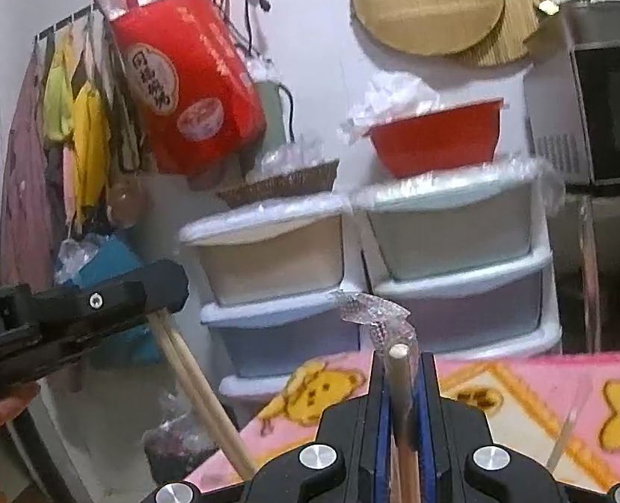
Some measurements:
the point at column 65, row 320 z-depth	0.14 m
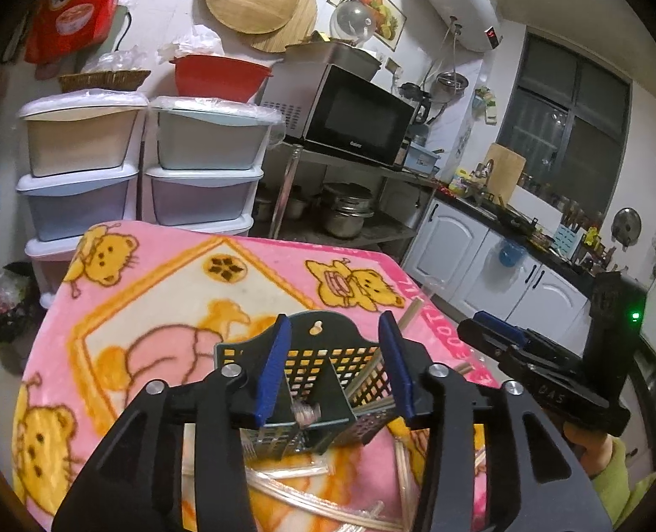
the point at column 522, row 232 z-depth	1.23 m
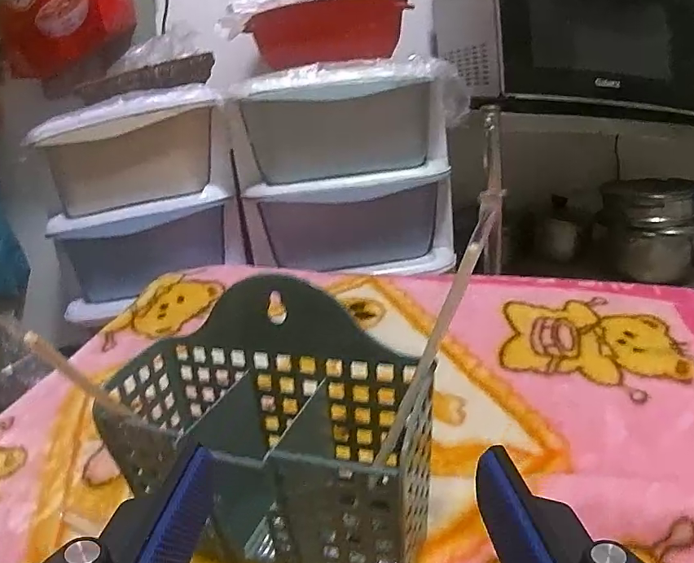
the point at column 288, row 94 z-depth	0.70 m
